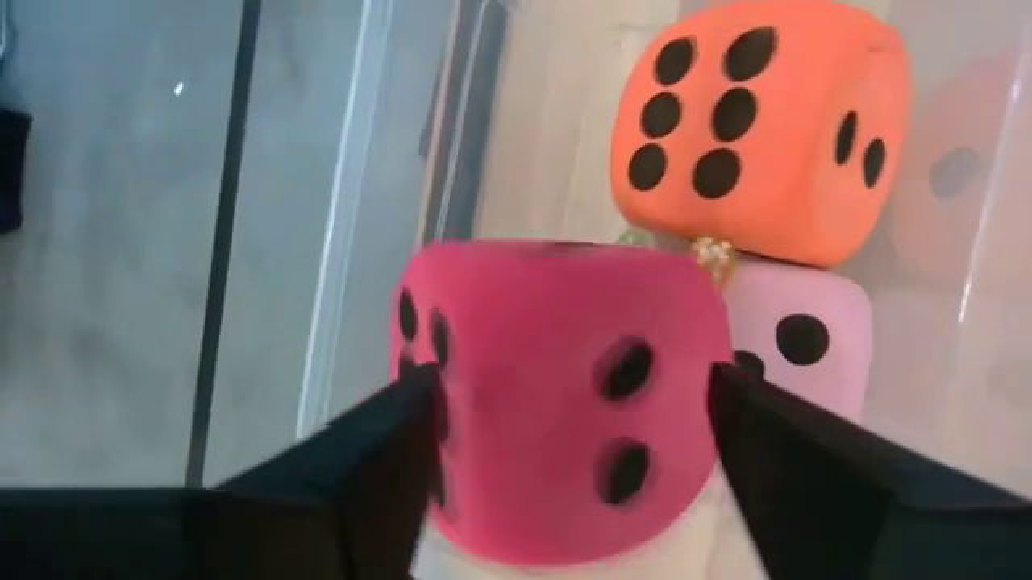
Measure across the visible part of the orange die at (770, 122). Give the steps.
True size ~ 10.0 cm
Endpoints: (624, 90), (899, 151)
Size in the image = sqrt((899 - 624)**2 + (151 - 90)**2) = 282 px
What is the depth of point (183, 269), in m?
1.619
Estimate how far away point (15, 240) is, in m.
1.931
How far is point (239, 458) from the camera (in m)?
1.509
